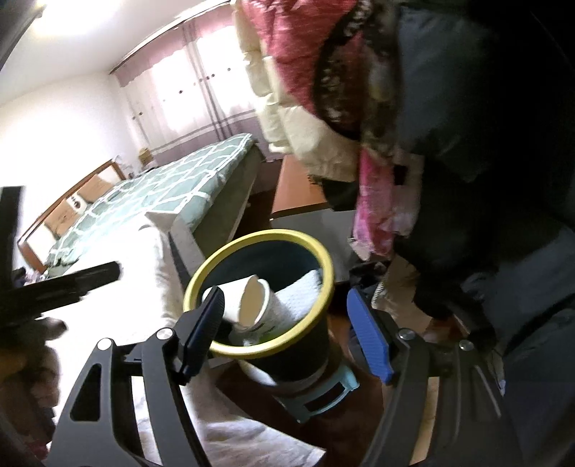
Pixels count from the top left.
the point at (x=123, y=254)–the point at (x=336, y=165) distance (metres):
0.464
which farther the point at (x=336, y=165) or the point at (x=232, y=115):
point at (x=232, y=115)
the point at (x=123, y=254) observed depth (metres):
0.392
